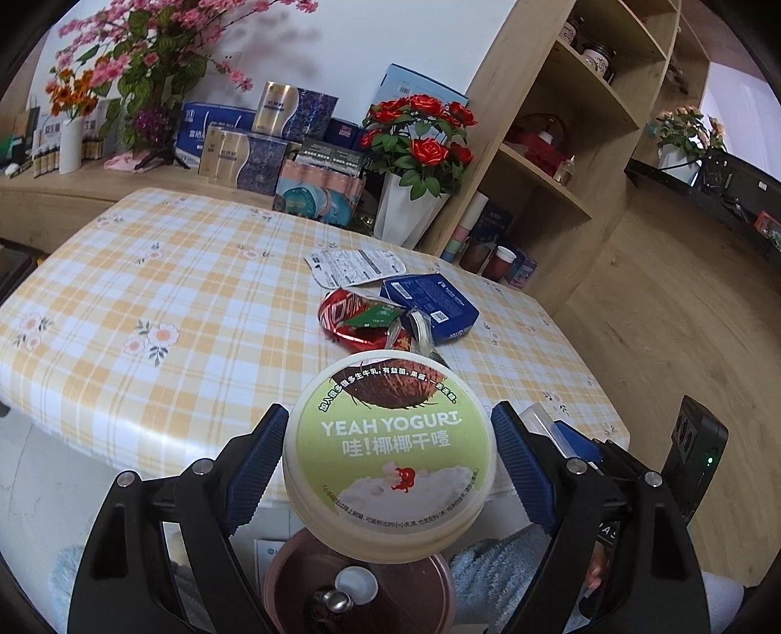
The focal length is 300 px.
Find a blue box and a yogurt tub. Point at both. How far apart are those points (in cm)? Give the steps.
Blue box: at (451, 313), depth: about 48.6 cm
Yogurt tub: at (389, 454), depth: about 9.8 cm
Gap across the image: about 12.1 cm
Depth gap = 48.6 - 9.8 = 38.8 cm
Straight-line distance = sqrt(gap across the image^2 + depth gap^2) = sqrt(12.1^2 + 38.8^2) = 40.6 cm
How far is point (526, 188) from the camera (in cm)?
100.1
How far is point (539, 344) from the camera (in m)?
0.654
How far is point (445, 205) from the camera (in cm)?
76.3
